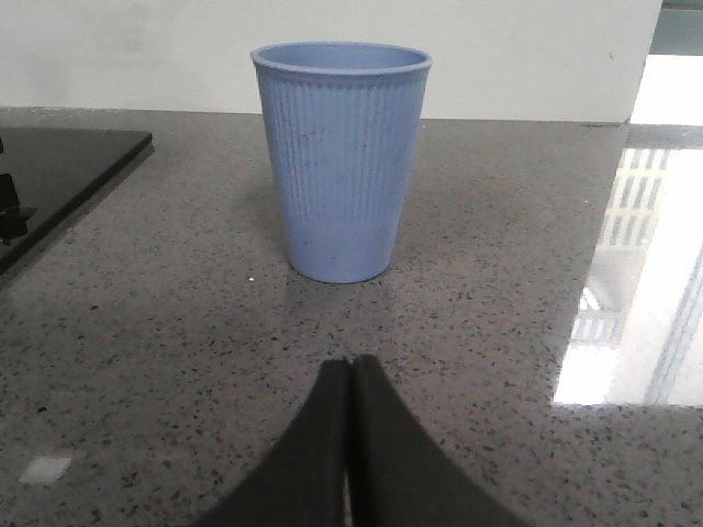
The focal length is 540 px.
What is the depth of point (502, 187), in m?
0.40
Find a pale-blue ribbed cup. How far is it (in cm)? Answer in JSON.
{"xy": [341, 165], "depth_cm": 23.5}
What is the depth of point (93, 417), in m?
0.19
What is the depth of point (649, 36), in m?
0.51
